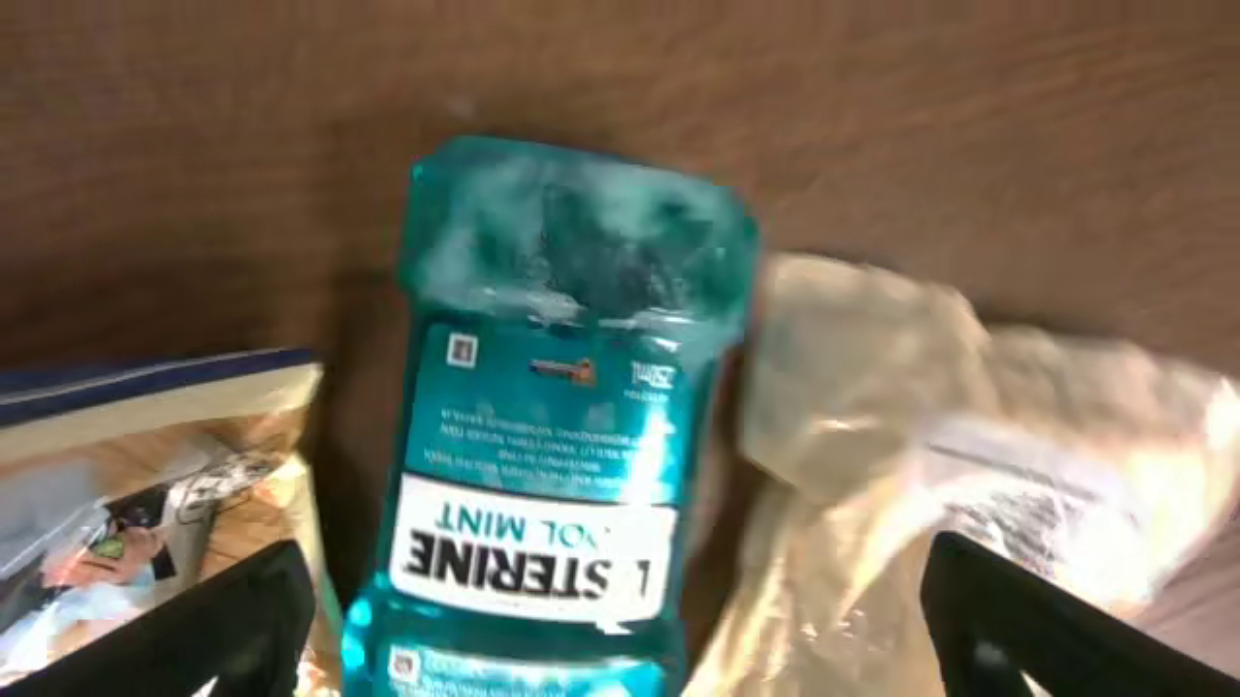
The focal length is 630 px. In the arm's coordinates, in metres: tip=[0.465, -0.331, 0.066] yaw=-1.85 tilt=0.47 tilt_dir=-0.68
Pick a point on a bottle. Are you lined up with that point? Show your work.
Bottle: pixel (553, 426)
Going straight down, the gripper lands at: (587, 516)
Offset right in the picture ≈ -0.007 m
Offset up in the picture ≈ 0.018 m
Picture right, in the arm's axes = (cos(yaw), sin(yaw)) = (cos(-1.85), sin(-1.85)) = (-0.276, -0.961)
Picture up, in the arm's axes = (-sin(yaw), cos(yaw)) = (0.961, -0.276)
Move = offset right × picture right + offset up × picture up = -0.007 × (-0.276, -0.961) + 0.018 × (0.961, -0.276) = (0.019, 0.002) m
New position = tip + move = (0.465, -0.331) + (0.019, 0.002) = (0.484, -0.329) m
Length of the move = √(0.019² + 0.002²) = 0.019 m
Lined up (within 0.02 m)? 0.019 < 0.02, so yes
